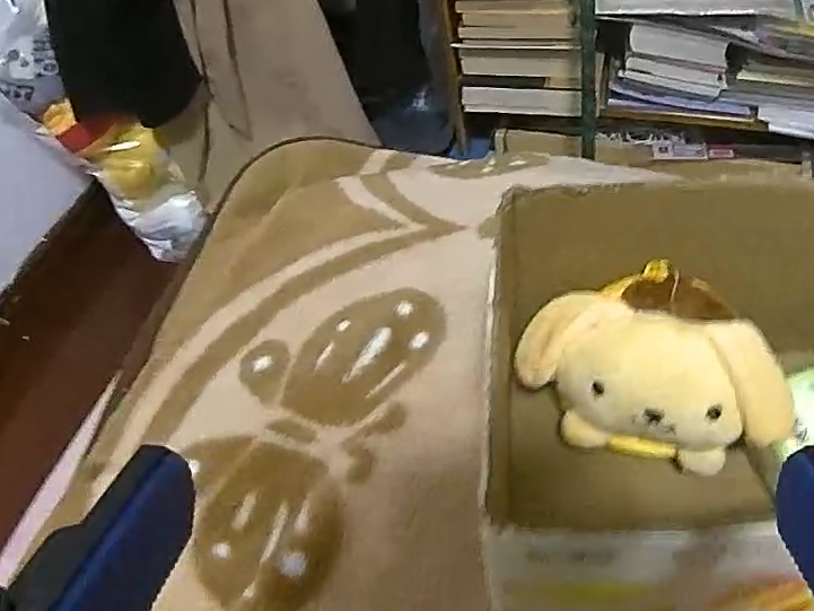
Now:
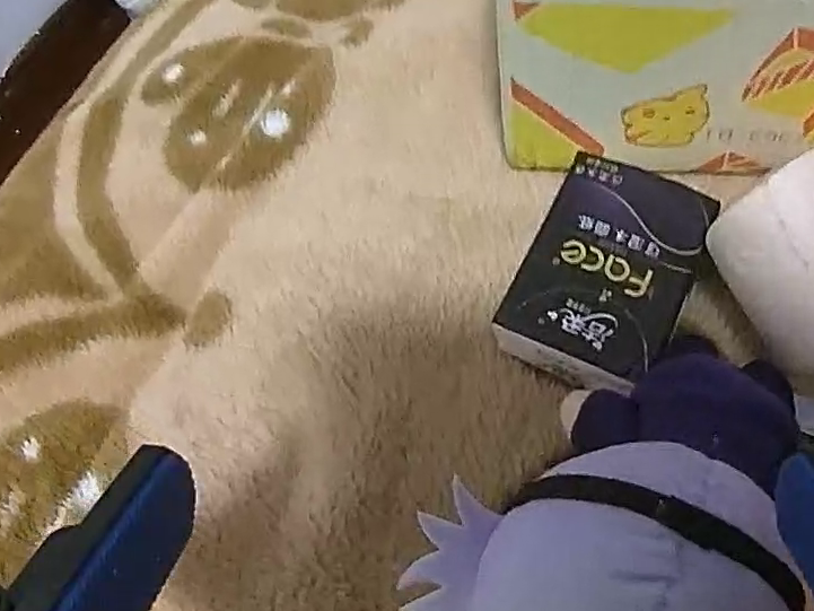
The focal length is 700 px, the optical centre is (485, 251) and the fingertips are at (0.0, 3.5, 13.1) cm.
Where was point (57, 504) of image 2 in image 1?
out of view
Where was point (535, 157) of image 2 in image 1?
out of view
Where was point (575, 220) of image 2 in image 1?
out of view
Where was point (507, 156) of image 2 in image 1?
out of view
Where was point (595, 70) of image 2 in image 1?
[573, 610]
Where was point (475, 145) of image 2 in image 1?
out of view
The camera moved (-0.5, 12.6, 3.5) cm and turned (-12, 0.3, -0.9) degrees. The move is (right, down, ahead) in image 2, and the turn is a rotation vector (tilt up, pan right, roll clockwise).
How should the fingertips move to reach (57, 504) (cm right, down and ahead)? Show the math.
Match in image 1: out of view, so can't triangulate
Depth by eye ~ 19.6 cm
Right of the camera ~ -14.8 cm
Down from the camera ~ 8.7 cm
From the fingertips = (right, down, depth) - fingertips = (-14.8, 8.7, 19.6) - (0.0, 3.5, 13.1) = (-14.8, 5.2, 6.5) cm
Is that point where the fingertips would close? no
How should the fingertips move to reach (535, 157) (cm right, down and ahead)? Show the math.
Match in image 1: out of view, so can't triangulate
Depth by eye ~ 23.0 cm
Right of the camera = (x - centre x) * depth / focal length = (535 - 485) * 23.0 / 700 = 1.6 cm
Down from the camera = (y - centre y) * depth / focal length = (157 - 251) * 23.0 / 700 = -3.1 cm
From the fingertips = (right, down, depth) - fingertips = (1.6, -3.1, 23.0) - (0.0, 3.5, 13.1) = (1.6, -6.6, 9.9) cm
Is that point where the fingertips would close? no
